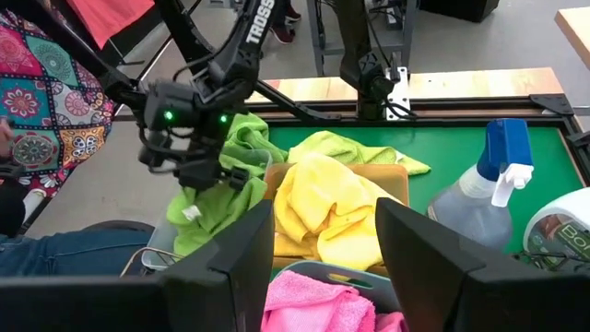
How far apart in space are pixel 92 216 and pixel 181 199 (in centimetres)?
170.5

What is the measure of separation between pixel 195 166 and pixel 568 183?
2.057 ft

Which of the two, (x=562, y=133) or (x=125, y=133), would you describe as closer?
(x=562, y=133)

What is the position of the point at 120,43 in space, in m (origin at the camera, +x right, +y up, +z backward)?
(-1.924, 1.373, -3.301)

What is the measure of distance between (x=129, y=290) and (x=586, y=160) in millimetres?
722

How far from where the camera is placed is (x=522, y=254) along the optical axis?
36.9 centimetres

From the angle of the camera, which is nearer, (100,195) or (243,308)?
(243,308)

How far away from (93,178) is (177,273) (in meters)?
2.463

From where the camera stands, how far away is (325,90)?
79.8 centimetres

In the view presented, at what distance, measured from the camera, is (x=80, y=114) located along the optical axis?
233.3 cm

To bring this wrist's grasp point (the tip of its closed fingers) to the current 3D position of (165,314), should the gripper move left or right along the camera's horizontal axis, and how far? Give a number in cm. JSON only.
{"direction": "left", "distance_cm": 2.6}

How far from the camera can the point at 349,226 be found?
1.481 ft

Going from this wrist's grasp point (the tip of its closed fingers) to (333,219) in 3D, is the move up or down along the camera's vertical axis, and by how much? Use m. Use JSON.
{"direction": "down", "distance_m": 0.060}

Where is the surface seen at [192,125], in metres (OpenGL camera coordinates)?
(-0.147, 0.060, -0.434)

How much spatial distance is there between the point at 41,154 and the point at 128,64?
5.609 ft

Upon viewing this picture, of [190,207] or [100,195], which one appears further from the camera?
[100,195]

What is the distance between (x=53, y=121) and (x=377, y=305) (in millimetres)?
2549

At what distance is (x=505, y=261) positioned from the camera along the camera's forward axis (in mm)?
62

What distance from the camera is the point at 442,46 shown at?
89.25 inches

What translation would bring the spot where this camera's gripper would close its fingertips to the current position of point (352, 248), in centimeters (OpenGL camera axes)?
(7.2, -9.5, -31.1)

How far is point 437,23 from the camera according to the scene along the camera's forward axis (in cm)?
247.4

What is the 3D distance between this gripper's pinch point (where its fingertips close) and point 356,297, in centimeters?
29.9

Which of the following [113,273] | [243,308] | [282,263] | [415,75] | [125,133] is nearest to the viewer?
[243,308]

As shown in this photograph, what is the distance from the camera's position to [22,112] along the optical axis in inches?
74.73

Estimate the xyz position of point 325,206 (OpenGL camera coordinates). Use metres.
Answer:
(0.049, -0.059, -0.462)

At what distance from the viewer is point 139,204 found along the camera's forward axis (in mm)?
1853

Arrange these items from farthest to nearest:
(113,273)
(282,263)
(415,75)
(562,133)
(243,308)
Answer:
(415,75), (113,273), (562,133), (282,263), (243,308)
